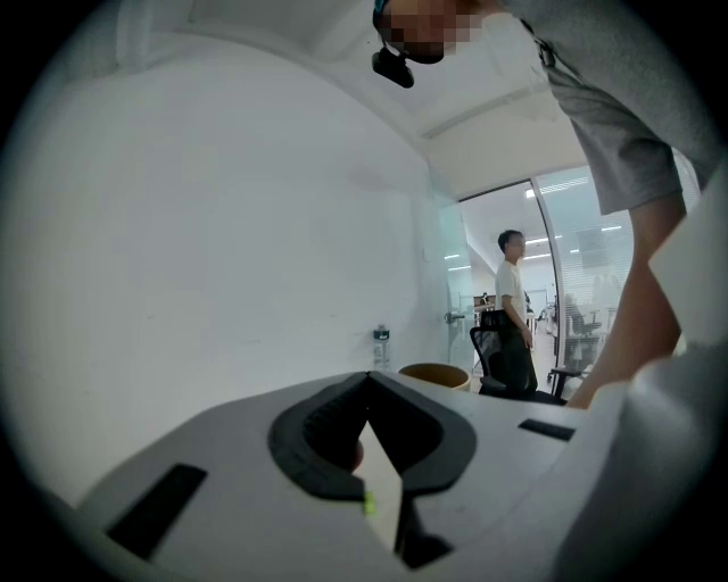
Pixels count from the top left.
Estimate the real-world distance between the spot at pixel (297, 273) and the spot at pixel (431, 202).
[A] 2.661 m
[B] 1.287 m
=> [B]
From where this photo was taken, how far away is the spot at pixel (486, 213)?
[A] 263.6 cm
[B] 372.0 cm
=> [A]
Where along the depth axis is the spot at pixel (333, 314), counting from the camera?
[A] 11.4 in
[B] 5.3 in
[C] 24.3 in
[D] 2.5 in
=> [C]
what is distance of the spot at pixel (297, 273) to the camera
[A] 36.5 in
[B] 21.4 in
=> [B]
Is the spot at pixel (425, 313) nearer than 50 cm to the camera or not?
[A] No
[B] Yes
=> [A]
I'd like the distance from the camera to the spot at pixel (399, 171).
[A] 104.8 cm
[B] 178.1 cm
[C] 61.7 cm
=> [A]
